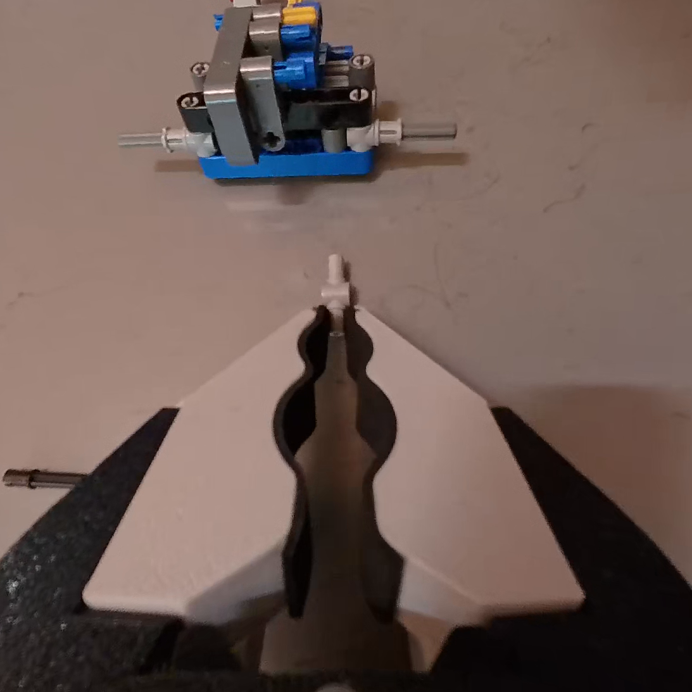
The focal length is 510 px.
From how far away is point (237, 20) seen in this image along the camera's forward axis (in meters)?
0.139

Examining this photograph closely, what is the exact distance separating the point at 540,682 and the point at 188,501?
5.2 cm

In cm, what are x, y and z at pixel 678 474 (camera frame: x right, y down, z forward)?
(8.7, 3.4, 13.4)

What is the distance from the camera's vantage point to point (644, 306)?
14.8 centimetres

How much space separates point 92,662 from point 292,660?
0.284 ft

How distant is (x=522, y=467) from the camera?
84 millimetres

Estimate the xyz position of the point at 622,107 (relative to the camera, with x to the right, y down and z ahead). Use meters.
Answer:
(0.088, -0.076, 0.168)

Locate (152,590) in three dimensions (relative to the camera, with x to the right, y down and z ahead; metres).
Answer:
(-0.025, 0.031, 0.064)

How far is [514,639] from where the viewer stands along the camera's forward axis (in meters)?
0.060

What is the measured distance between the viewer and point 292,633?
130 mm

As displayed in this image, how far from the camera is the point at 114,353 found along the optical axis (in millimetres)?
157

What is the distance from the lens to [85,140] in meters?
0.181

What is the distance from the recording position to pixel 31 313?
0.163 m

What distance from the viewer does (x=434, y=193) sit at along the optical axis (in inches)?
6.48
